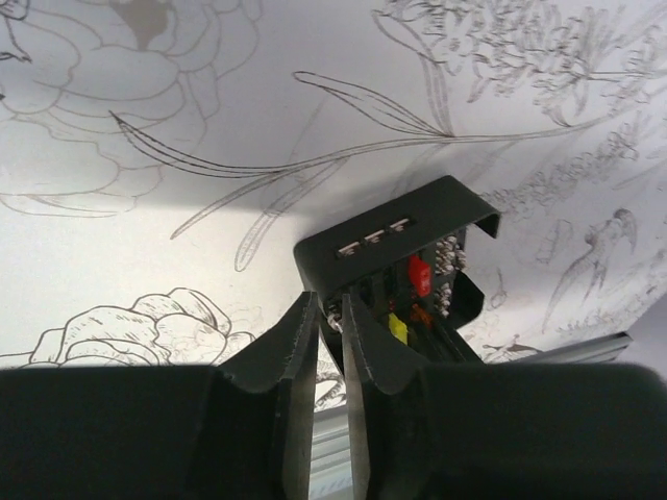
distance from camera to the surface at (x=112, y=55) - 107 millimetres.
the fuse box located at (x=397, y=233) depth value - 177 millimetres.
the surface at (x=643, y=25) distance from lens - 193 millimetres.
the surface at (x=115, y=136) depth value - 120 millimetres.
